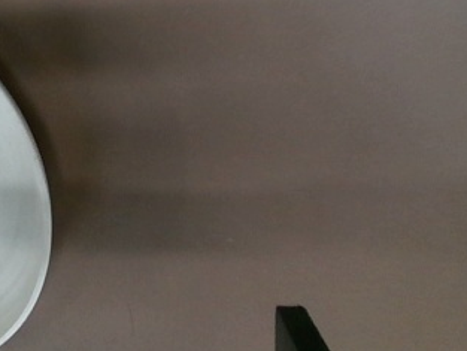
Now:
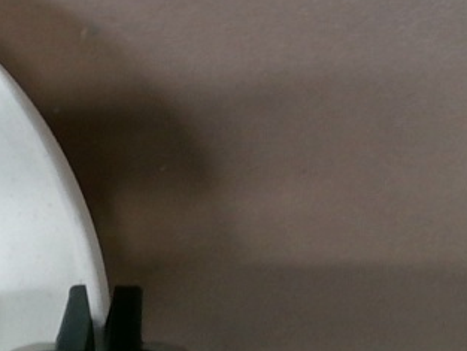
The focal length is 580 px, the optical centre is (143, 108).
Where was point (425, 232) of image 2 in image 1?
[185, 167]
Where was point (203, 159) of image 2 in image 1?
[61, 110]
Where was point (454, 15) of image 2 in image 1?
[208, 43]
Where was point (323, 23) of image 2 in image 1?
[136, 37]
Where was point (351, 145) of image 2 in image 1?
[147, 112]
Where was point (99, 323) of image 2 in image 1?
on the gripper
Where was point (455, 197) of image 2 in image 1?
[202, 148]
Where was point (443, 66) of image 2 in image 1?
[201, 72]
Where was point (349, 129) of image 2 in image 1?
[147, 102]
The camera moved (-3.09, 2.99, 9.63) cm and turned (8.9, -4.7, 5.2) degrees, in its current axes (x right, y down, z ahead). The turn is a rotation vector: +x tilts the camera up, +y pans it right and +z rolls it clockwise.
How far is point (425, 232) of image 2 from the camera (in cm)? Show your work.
In image 1: (185, 167)
Lens distortion: small
Without the rotation = (185, 167) rotated by (-8.9, 4.7, -5.2) degrees = (245, 255)
Parallax in x = 245 - 425 = -180 px
Pixels from centre = 245 - 143 = 102 px
Depth = (focal length × move right - pixels from centre × move ahead) / parallax = (580 × (-3.09) - 102 × 9.63) / (-180) = (-1792.2 - 982.26) / (-180) = -2774.46 / (-180) = 15.4 cm
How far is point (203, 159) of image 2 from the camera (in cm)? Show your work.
In image 1: (61, 110)
Lens distortion: small
Without the rotation = (61, 110) rotated by (-8.9, 4.7, -5.2) degrees = (113, 206)
Parallax in x = 113 - 203 = -90 px
Pixels from centre = 113 - 143 = -30 px
Depth = (focal length × move right - pixels from centre × move ahead) / parallax = (580 × (-3.09) - (-30) × 9.63) / (-90) = (-1792.2 - (-288.9)) / (-90) = -1503.3 / (-90) = 16.7 cm
